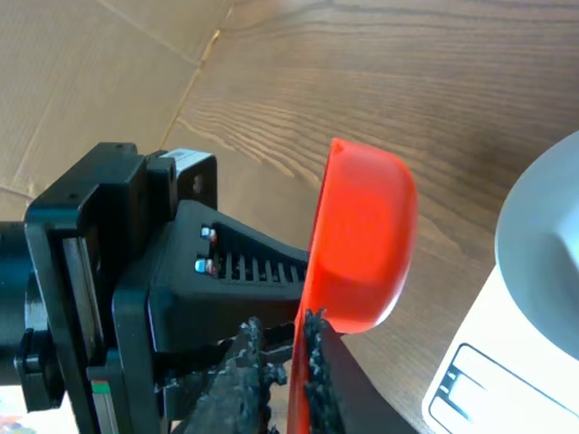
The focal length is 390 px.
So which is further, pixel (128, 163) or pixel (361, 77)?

Pixel (361, 77)

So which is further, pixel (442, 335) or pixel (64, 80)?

Pixel (64, 80)

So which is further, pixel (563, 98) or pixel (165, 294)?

Pixel (563, 98)

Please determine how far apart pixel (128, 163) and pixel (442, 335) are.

25.5 cm

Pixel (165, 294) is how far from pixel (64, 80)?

74.6 cm

